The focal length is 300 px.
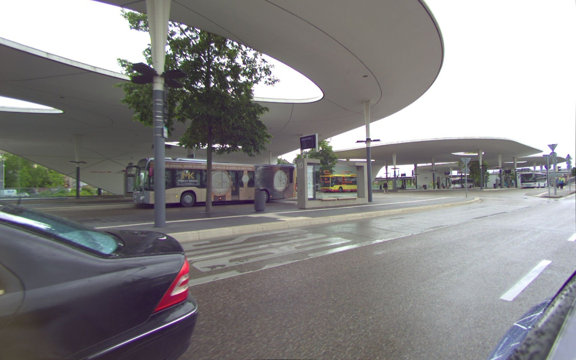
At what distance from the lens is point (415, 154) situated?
58.5 meters

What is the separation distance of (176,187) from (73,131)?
738 inches

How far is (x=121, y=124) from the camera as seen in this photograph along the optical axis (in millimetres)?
27378

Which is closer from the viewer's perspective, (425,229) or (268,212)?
(425,229)

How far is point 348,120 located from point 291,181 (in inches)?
333

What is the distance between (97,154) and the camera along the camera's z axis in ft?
135

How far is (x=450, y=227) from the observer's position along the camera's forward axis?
9343 millimetres

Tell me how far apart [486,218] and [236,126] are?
10723 mm

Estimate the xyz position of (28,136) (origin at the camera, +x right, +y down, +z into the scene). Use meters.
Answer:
(-27.08, -4.06, 31.51)

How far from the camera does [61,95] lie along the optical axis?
18908 millimetres

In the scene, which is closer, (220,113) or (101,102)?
(220,113)

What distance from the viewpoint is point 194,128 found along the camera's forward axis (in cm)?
1502

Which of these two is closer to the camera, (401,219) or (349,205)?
(401,219)

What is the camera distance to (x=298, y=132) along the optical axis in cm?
3309

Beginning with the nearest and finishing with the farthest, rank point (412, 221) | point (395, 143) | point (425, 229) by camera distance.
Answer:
1. point (425, 229)
2. point (412, 221)
3. point (395, 143)

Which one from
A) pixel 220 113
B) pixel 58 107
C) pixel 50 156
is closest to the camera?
pixel 220 113

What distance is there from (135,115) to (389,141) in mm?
40678

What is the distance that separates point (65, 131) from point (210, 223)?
29098 millimetres

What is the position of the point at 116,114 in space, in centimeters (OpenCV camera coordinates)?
(-1331, -476, 2367)

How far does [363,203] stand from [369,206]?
2.53m

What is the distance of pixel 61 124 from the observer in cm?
2682

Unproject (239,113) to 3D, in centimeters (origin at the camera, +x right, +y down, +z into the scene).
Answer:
(-226, -306, 1496)

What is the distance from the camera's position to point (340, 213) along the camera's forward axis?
1156 cm
